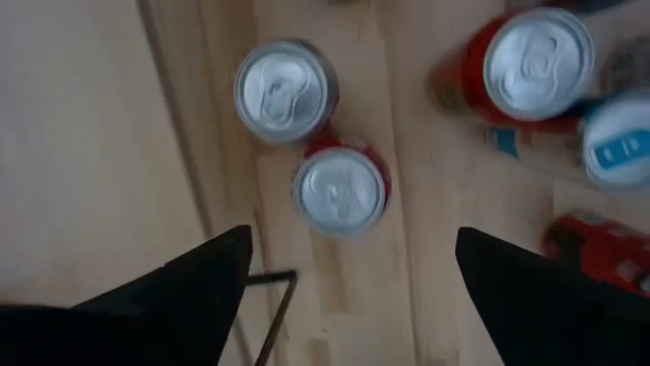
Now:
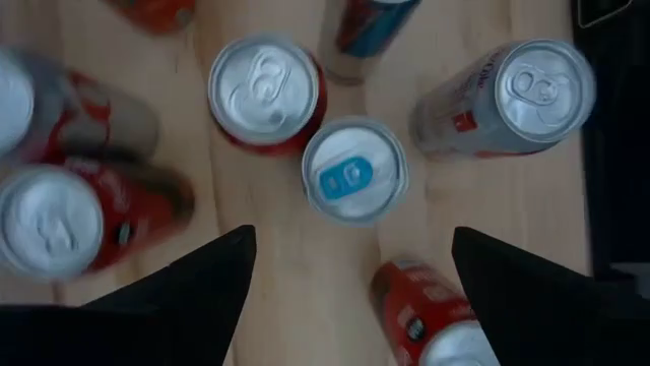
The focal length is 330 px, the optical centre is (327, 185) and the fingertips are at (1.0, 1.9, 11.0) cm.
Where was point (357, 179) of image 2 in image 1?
[635, 150]
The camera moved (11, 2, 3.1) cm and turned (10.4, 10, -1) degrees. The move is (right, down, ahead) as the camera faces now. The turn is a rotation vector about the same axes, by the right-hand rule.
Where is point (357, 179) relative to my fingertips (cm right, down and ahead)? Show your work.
Same point in image 1: (635, 150)
Lens distortion: small
Corrected for the turn = (635, 150) rotated by (-10.4, -10, 1) degrees = (541, 215)
Disparity in x = 541 - 357 = 184 px
Pixels from centre = 541 - 327 = 214 px
Depth = (focal length · move right - pixels from centre · move ahead) / disparity = (330 · 11 - 214 · 3.1) / 184 = (3630 - 663.4) / 184 = 2966.6 / 184 = 16.1 cm
Right of the camera = (x - centre x) · depth / focal length = (357 - 327) · 16.1 / 330 = 1.5 cm
Down from the camera = (y - centre y) · depth / focal length = (179 - 185) · 16.1 / 330 = -0.3 cm
From the fingertips = (right, down, depth) - fingertips = (1.5, -0.3, 16.1) - (1.0, 1.9, 11.0) = (0.5, -2.2, 5.1) cm
Between the fingers? no
